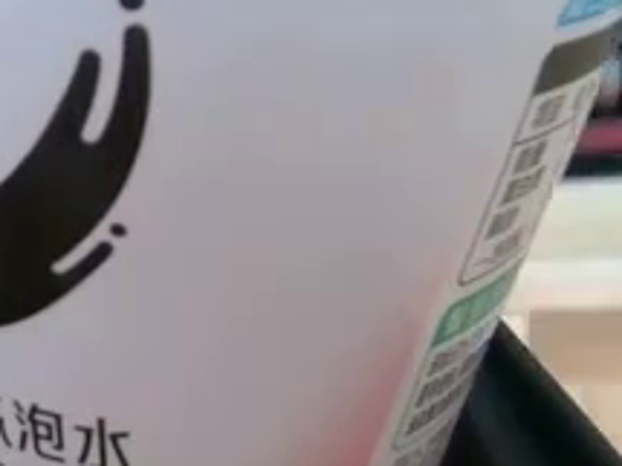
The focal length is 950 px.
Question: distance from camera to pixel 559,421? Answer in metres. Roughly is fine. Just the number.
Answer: 0.10

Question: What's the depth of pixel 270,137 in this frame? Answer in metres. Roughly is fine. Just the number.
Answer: 0.06

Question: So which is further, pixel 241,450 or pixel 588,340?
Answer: pixel 588,340

